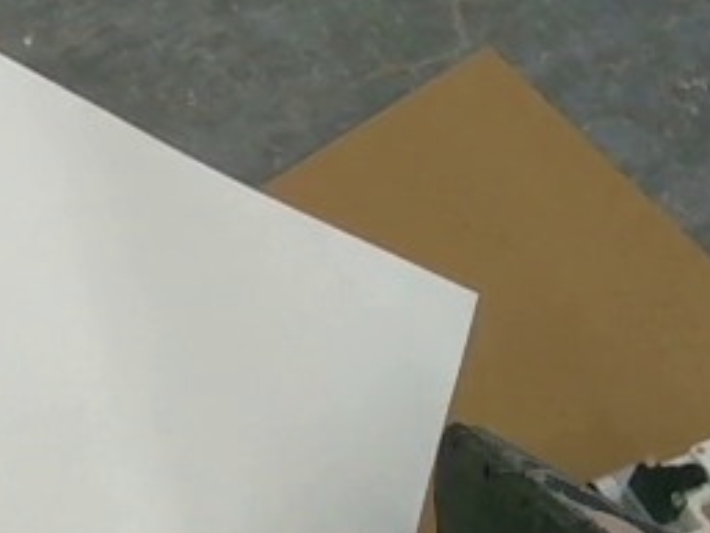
* **pixel 208,396 depth:** 559mm
* **pixel 399,249 depth:** 650mm
* **pixel 567,131 depth:** 743mm
* **pixel 34,495 depth:** 500mm
* **pixel 296,316 depth:** 601mm
* **pixel 700,45 depth:** 834mm
* **3D distance between pixel 700,45 and pixel 296,316:** 376mm
* **range pixel 567,131 to pixel 34,495:** 396mm
